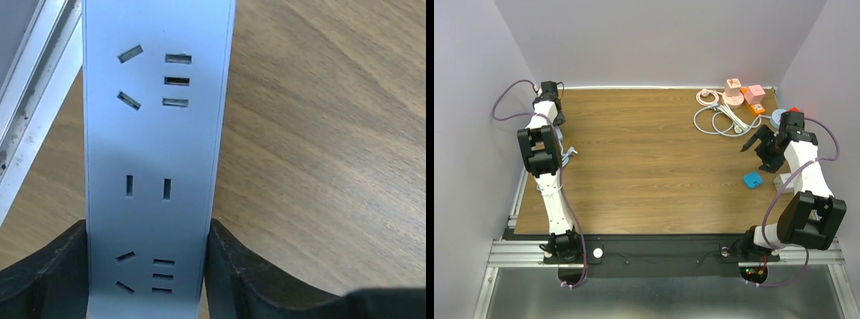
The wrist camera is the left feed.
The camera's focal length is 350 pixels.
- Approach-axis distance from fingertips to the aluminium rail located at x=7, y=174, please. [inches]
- 1.4 in along the approach axis.
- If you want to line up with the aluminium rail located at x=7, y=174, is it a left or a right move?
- Left, no doubt.
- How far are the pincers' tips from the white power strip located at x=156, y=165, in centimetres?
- My estimate: 4.1 cm.
